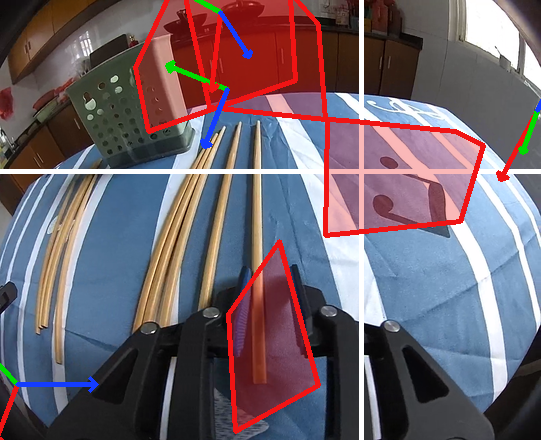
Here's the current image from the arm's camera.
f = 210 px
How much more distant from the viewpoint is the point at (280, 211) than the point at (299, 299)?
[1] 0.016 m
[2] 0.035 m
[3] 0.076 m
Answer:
[3] 0.076 m
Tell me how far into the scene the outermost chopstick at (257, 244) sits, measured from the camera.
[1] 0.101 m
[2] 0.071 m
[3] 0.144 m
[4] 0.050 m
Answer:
[3] 0.144 m
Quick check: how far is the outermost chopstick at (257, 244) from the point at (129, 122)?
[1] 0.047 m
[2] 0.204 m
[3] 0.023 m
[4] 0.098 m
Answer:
[2] 0.204 m
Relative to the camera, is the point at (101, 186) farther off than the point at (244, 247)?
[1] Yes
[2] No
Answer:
[1] Yes
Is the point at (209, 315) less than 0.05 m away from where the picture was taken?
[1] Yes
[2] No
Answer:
[2] No
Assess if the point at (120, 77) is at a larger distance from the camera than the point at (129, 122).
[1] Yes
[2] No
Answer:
[2] No
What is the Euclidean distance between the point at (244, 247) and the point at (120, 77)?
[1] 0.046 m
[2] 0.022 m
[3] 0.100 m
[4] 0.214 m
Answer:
[4] 0.214 m
